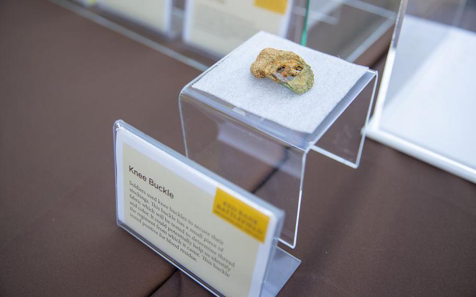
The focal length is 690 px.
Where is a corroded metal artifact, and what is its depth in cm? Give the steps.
Pixel: (284, 69)
Edge pixels: (256, 58), (313, 81)
Size in pixels = sqrt((313 - 256)^2 + (81 - 58)^2) = 61 px
Real size ≈ 3.9 cm
Distance from the camera = focal length * real size / size in pixels = 690 * 3.9 / 61 = 44.1 cm
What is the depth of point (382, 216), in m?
0.473
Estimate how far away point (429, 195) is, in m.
0.490
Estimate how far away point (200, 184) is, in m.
0.374
